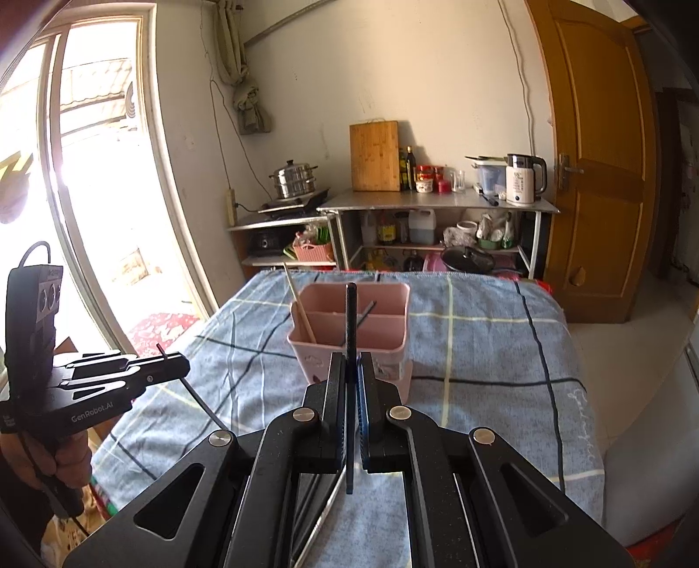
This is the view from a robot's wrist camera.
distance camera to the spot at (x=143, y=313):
2239 mm
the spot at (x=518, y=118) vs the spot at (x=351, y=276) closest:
the spot at (x=351, y=276)
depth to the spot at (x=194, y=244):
1356 mm
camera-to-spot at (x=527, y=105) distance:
1003 mm
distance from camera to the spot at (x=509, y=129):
1135 mm
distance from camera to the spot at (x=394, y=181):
1488 mm
